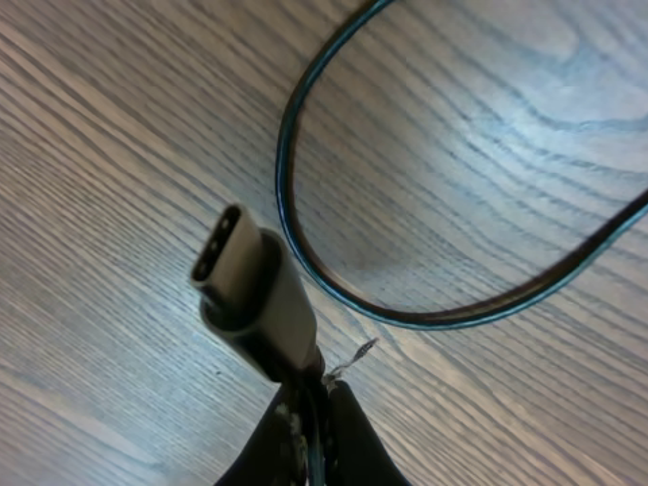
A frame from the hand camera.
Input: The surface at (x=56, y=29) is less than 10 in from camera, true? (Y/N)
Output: Y
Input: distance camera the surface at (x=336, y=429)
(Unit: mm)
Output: I'd estimate 69 mm.
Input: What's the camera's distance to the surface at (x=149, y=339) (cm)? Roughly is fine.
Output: Roughly 22 cm from the viewpoint.
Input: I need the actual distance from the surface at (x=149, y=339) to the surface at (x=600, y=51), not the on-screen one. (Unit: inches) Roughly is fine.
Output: That's roughly 9 in.
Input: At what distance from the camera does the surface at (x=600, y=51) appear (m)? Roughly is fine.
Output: 0.15 m.
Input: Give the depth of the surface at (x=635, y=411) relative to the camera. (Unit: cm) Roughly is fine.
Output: 20 cm.
